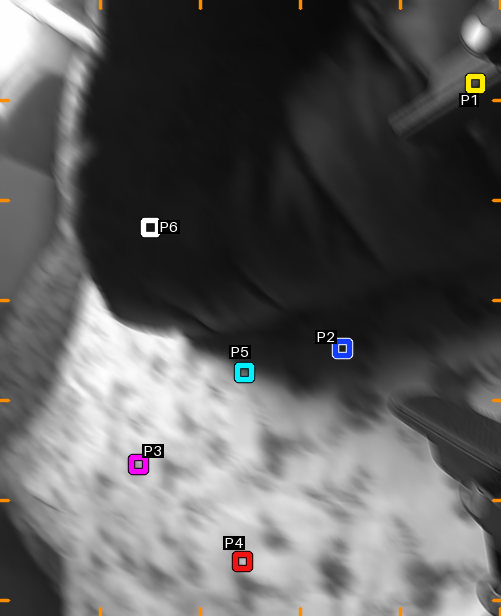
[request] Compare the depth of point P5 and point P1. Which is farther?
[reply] point P5
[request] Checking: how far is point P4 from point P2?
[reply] approx. 15.3 cm
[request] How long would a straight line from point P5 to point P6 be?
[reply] approx. 11.8 cm
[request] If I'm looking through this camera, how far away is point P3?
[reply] approx. 32.1 cm
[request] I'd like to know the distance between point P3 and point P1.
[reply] approx. 35.7 cm
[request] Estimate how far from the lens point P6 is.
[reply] approx. 20.7 cm
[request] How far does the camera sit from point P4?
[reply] approx. 20.7 cm
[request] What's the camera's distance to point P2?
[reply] approx. 21.7 cm
